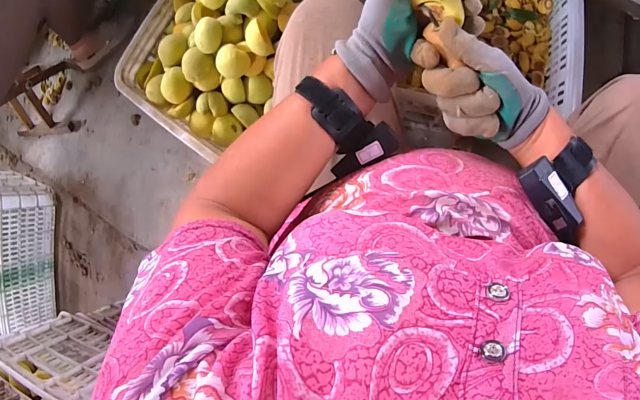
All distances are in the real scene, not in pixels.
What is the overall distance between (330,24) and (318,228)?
29.2cm

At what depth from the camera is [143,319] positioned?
192mm

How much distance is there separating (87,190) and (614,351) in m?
1.231

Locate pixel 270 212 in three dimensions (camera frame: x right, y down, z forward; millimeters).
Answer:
(-44, 11, 337)

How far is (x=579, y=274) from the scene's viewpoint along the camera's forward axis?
0.679 ft

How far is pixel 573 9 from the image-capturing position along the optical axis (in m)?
0.515

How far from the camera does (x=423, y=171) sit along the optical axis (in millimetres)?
317

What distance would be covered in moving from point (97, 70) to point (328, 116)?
1.018m

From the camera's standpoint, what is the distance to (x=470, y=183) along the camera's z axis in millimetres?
301

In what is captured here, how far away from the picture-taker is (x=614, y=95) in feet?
1.143

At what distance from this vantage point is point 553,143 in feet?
0.970

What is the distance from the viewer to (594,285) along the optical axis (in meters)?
0.196

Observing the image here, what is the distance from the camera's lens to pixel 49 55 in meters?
1.070

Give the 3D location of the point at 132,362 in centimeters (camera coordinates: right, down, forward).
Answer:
(-9.5, 8.4, 16.1)

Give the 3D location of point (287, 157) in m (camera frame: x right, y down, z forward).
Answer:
(-0.028, -0.036, 0.322)

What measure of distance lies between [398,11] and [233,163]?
19.9 centimetres
